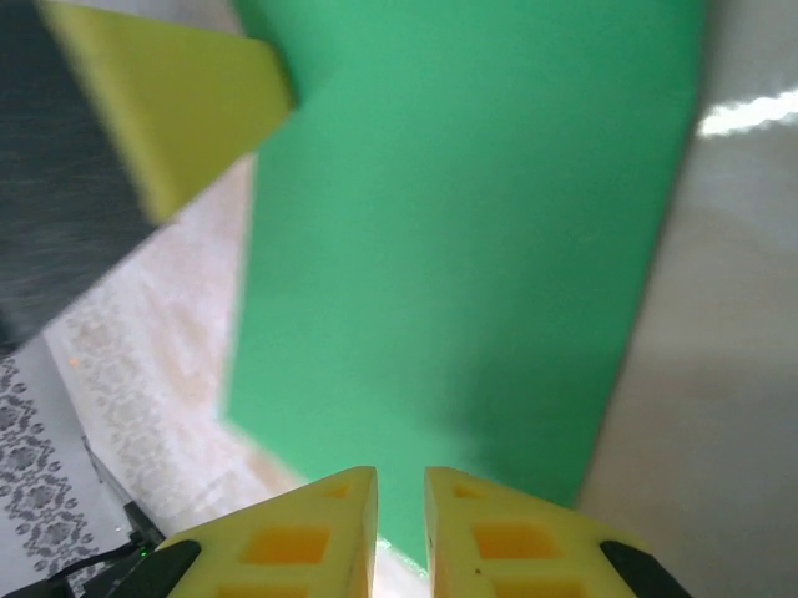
fingertip centering move for the thin bright green paper sheet seen at (469, 171) (inches; use signs: + is right and up): [+0.4, +2.2]
the thin bright green paper sheet seen at (469, 171) forward separation from the fingertips along the tool axis (inches): 0.6
